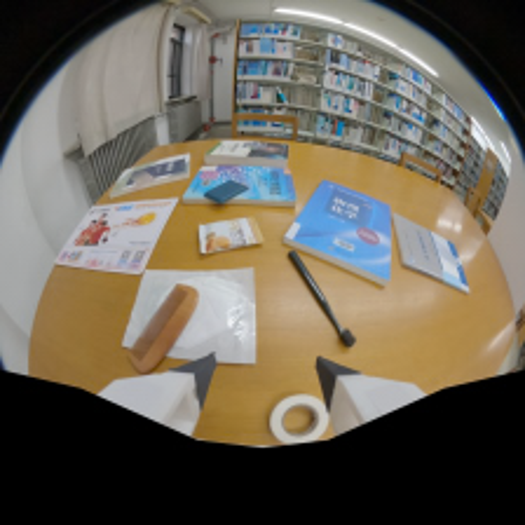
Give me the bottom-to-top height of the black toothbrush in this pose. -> 1.6 cm
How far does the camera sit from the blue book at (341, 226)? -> 37.9 cm
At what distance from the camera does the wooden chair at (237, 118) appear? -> 92.7 cm
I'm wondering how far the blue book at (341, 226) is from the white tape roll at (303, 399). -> 31.5 cm
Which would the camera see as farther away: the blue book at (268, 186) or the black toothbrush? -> The blue book
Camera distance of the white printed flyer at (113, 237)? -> 34.6 cm
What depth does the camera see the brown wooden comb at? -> 23.5 cm
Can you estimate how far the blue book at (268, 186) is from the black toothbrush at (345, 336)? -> 36.2 cm
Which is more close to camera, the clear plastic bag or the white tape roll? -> The white tape roll
